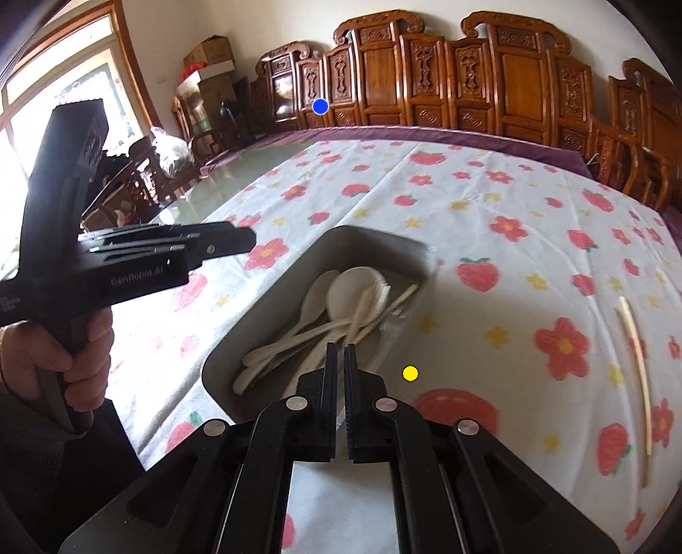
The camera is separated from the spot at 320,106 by 51 in.
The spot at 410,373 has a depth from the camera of 8 in.
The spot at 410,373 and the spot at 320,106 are 63 in apart.
